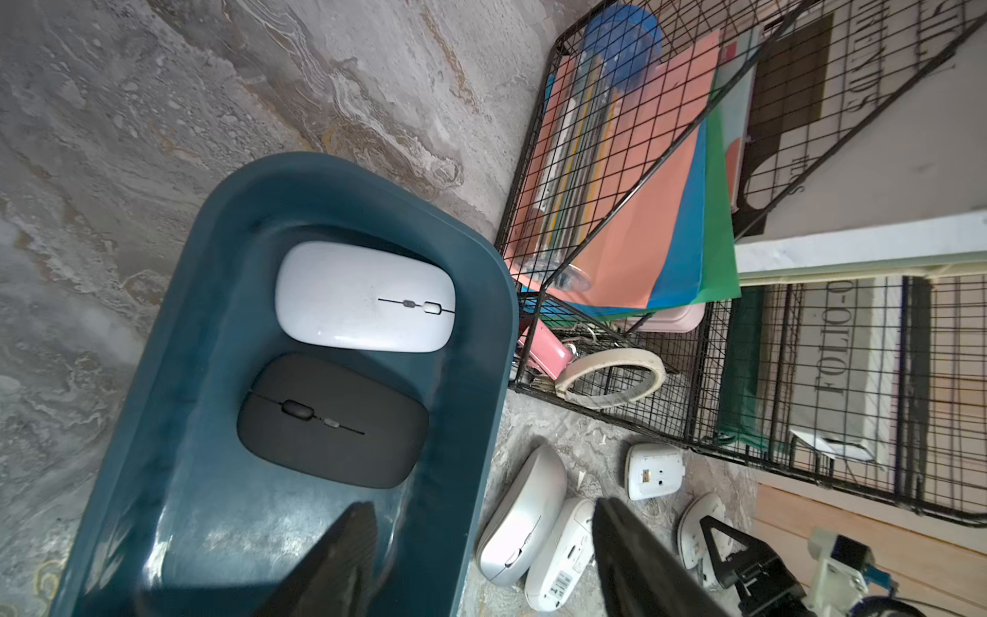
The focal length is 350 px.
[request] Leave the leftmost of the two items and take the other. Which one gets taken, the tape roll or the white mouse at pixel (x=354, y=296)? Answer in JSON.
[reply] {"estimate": "the tape roll"}
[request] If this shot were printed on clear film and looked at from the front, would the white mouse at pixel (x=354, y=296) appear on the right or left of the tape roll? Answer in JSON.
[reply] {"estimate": "left"}
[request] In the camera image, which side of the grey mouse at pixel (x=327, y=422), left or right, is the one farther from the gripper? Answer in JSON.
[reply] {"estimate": "left"}
